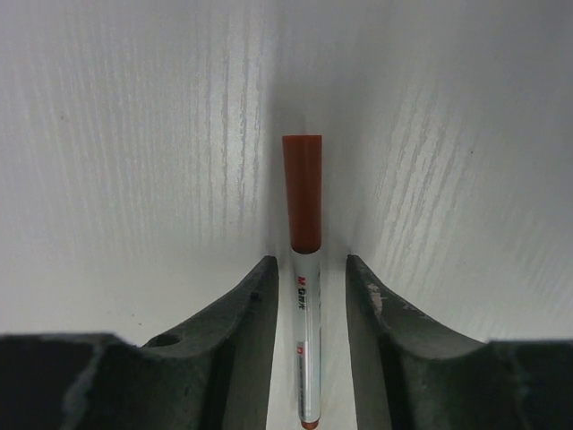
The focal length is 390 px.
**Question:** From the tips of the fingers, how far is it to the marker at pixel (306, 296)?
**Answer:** The gap is 0.012m.

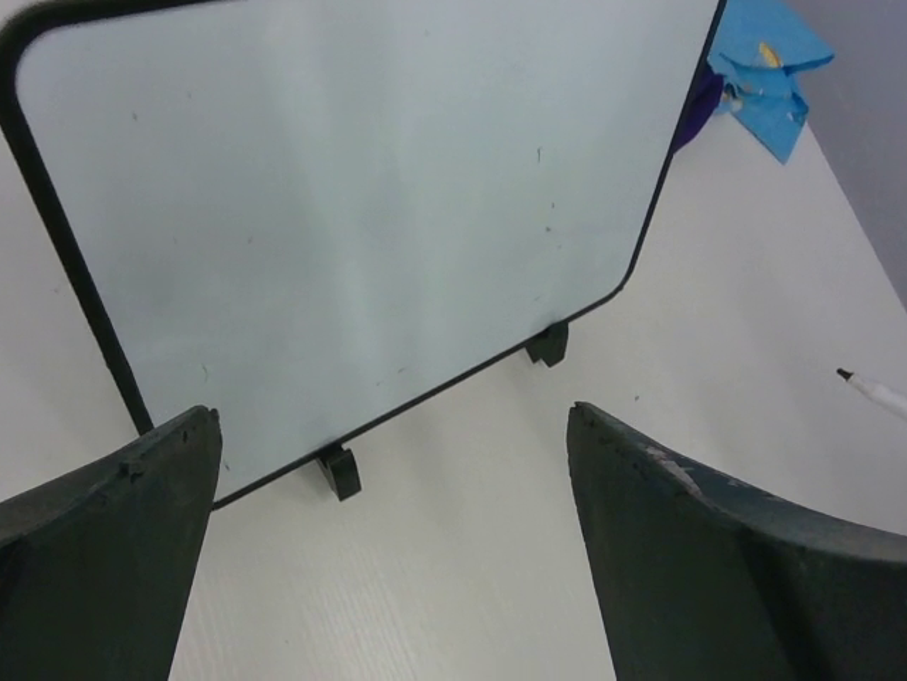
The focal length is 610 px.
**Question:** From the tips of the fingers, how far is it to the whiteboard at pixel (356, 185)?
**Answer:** The gap is 0.100m.

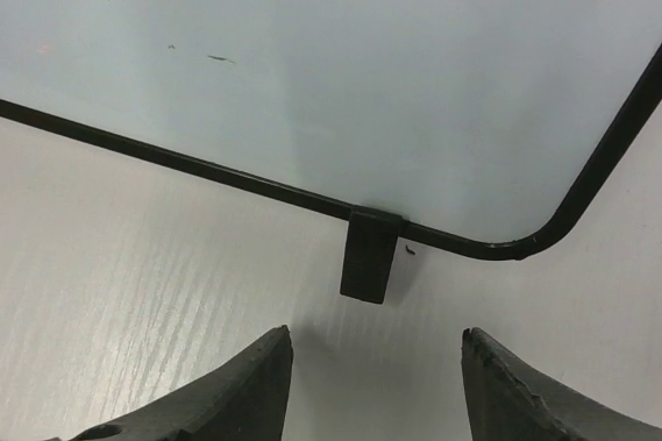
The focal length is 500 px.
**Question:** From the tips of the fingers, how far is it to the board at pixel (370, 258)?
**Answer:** The gap is 0.027m.

